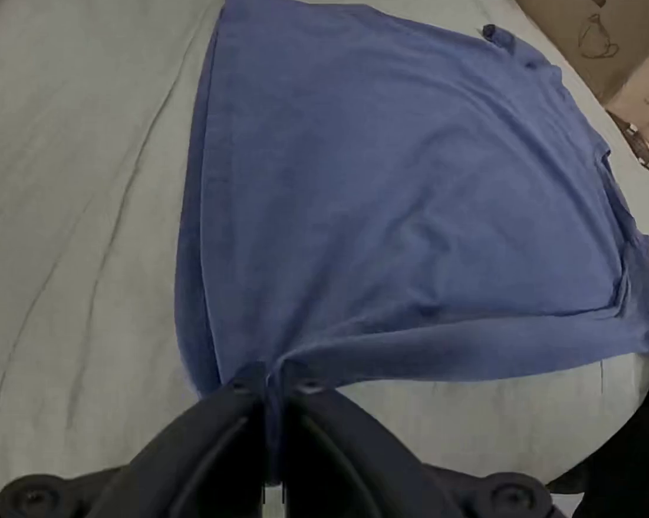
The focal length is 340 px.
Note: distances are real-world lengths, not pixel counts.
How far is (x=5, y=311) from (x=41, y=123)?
6.46 inches

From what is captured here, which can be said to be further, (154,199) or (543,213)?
(543,213)

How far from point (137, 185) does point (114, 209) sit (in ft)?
0.080

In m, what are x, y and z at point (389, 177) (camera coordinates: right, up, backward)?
(0.054, 0.065, -0.264)

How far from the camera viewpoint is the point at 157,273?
18.7cm

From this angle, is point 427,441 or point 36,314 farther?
point 427,441

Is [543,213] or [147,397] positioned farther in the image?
[543,213]

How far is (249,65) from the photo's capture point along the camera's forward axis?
27.7 centimetres

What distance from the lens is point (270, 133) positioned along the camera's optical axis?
248 mm

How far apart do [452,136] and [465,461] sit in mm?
287

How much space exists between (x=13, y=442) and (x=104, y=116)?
253 millimetres

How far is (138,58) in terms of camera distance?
0.249 metres

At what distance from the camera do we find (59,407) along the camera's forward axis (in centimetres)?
13.9

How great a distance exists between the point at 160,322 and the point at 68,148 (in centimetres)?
16.0

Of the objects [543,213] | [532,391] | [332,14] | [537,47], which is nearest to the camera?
[532,391]

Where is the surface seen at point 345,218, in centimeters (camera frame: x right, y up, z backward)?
(1.5, 2.8, -23.5)

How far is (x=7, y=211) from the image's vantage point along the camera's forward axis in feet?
0.540

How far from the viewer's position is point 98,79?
0.227m

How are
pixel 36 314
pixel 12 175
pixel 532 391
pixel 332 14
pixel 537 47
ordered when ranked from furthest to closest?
pixel 537 47 → pixel 332 14 → pixel 532 391 → pixel 12 175 → pixel 36 314

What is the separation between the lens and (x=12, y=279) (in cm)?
15.3

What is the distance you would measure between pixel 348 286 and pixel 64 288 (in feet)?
0.590

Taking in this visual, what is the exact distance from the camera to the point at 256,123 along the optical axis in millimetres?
249

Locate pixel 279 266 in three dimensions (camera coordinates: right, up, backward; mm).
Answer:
(-27, -5, -203)
